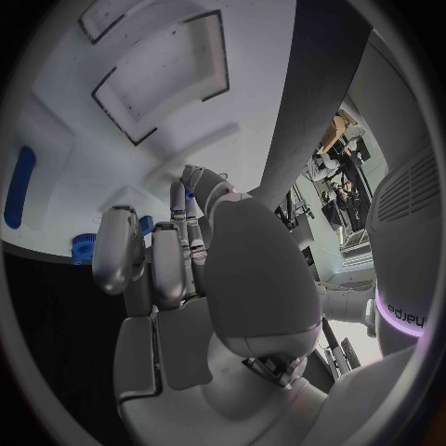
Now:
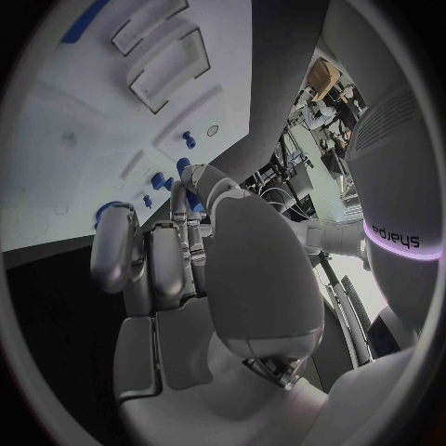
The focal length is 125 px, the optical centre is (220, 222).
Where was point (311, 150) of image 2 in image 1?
[313, 201]
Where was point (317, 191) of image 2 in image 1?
[317, 243]
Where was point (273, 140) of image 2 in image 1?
[282, 193]
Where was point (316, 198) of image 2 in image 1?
[315, 249]
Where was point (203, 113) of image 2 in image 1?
[210, 156]
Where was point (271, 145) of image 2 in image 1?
[279, 198]
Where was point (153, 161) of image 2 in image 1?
[141, 201]
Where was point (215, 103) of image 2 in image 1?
[227, 145]
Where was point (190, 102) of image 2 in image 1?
[193, 137]
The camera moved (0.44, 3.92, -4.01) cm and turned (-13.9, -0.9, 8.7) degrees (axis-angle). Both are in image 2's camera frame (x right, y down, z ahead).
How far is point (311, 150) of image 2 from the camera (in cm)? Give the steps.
In image 1: (313, 201)
Lens distortion: too large to triangulate
Depth by eye ≈ 259.8 cm
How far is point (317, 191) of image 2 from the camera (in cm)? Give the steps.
In image 1: (317, 243)
Lens distortion: too large to triangulate
Depth by eye ≈ 274.3 cm
